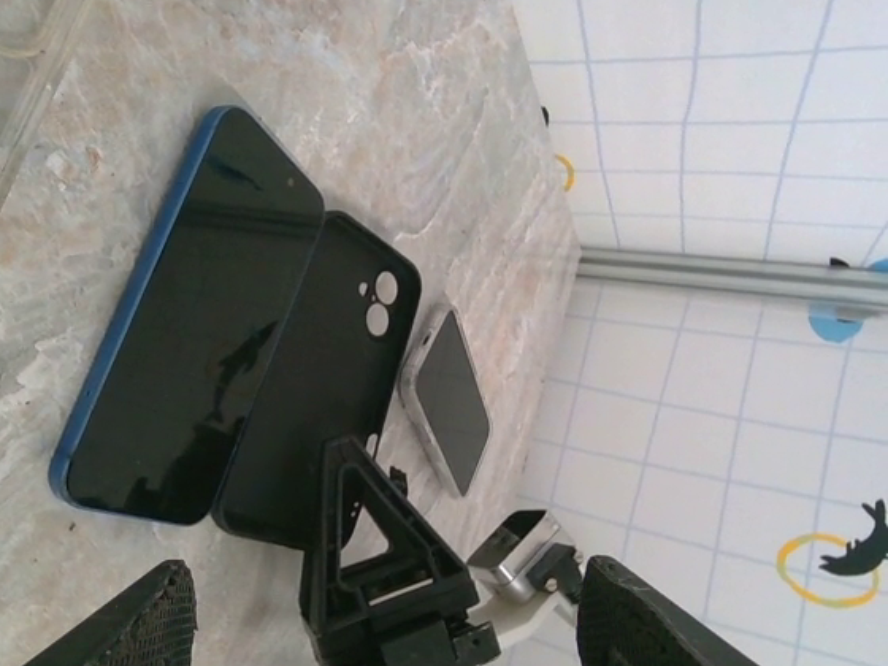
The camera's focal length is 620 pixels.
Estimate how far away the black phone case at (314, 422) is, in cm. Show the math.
Real span ≈ 15.3 cm
Endpoints: (268, 541), (383, 245)
Span in the image = sqrt((383 - 268)^2 + (541 - 245)^2) = 318 px
Distance = focal length * real span / span in the image = 620 * 15.3 / 318 = 29.8 cm
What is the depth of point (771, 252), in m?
0.654
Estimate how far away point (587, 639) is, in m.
0.093
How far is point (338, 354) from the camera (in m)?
0.303
